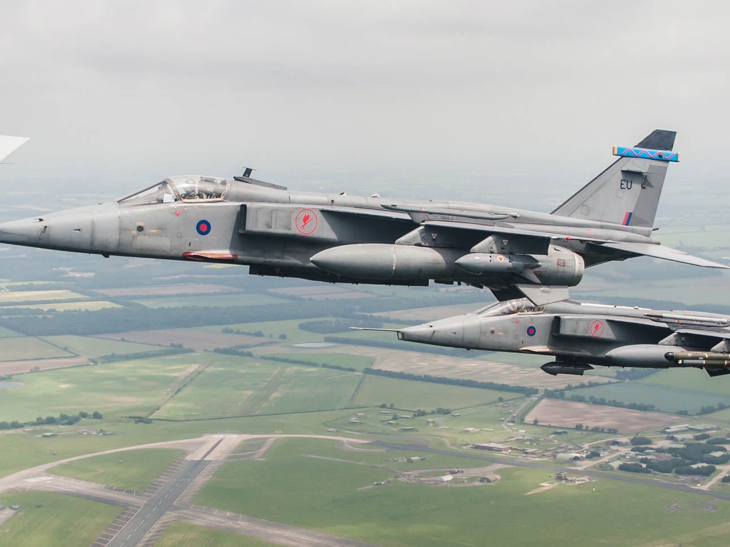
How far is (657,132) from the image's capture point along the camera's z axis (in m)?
32.2

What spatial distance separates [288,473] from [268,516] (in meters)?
8.48

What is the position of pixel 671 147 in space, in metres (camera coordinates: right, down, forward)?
(11.65, -4.81, 32.31)

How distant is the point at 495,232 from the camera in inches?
1010

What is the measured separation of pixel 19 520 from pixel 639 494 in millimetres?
54607

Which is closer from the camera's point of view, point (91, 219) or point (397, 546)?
point (91, 219)

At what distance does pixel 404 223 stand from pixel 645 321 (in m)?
9.87

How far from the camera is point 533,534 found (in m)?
66.7

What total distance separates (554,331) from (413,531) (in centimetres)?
4234

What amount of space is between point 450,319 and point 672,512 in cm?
5381

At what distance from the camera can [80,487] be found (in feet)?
252

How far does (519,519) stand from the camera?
2754 inches

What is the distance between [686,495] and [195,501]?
4553 centimetres

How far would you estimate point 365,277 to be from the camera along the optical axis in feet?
80.2

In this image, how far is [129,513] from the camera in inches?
2837

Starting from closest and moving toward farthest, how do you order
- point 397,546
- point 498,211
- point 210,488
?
point 498,211 → point 397,546 → point 210,488

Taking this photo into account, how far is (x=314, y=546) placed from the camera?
6478 cm

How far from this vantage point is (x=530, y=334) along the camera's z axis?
29497mm

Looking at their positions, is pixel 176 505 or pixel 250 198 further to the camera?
pixel 176 505

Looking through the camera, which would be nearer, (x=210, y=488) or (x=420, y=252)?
(x=420, y=252)

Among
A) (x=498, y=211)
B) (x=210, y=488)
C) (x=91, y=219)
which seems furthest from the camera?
(x=210, y=488)

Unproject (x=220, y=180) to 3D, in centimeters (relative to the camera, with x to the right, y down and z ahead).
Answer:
(-419, -269, 2452)

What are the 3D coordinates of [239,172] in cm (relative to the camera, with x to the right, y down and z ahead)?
(-379, -305, 2546)
